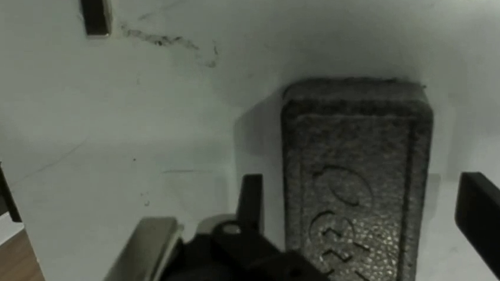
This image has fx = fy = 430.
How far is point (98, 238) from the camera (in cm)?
21.8
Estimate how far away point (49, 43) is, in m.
0.186
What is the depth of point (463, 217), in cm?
16.1
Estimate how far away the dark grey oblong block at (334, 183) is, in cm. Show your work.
Real span: about 5.0 cm
Edge pixels: (283, 183), (426, 183)
Apparent span = 426 - 283 = 143 px
Distance from the camera = focal length * real span / apparent span = 430 * 5.0 / 143 = 15.0 cm
